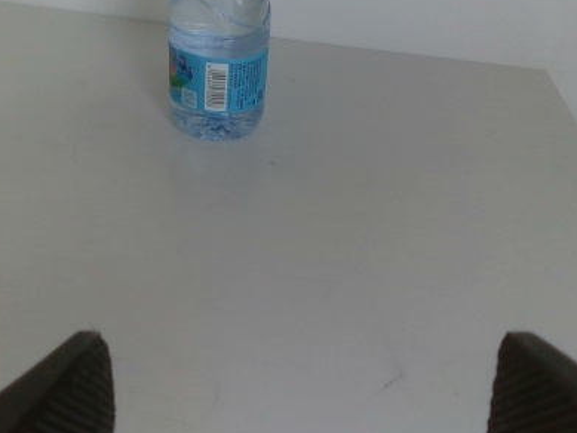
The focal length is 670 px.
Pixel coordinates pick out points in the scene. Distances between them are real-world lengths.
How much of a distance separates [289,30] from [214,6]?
0.221m

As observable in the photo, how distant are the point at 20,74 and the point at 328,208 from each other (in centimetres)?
27.1

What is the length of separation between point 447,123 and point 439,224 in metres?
0.136

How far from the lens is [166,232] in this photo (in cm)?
36.5

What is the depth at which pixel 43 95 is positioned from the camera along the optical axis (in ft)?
1.574

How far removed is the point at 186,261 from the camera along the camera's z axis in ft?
1.139

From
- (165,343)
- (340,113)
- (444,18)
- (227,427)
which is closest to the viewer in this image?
(227,427)

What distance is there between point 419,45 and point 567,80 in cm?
13.6

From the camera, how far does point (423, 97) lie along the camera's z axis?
1.783 feet

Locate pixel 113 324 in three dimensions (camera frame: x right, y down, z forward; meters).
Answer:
(-0.080, 0.049, 0.306)

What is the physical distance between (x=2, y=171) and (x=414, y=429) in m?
0.277

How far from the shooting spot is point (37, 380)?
0.311 ft

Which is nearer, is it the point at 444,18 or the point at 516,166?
the point at 516,166

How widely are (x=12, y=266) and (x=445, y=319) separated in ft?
0.709

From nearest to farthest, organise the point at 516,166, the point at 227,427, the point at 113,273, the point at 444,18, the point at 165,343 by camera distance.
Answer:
the point at 227,427 → the point at 165,343 → the point at 113,273 → the point at 516,166 → the point at 444,18

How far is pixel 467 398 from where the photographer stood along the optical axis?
29.3 cm

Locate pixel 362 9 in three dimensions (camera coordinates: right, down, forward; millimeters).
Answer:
(65, -181, 587)

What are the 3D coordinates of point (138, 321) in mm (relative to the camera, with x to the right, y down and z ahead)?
(-69, 48, 309)

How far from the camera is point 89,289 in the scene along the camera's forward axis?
0.322 m

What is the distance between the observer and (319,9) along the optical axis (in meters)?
0.590

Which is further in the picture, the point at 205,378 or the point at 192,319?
the point at 192,319

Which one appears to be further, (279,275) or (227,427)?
(279,275)

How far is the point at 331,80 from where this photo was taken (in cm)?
55.3
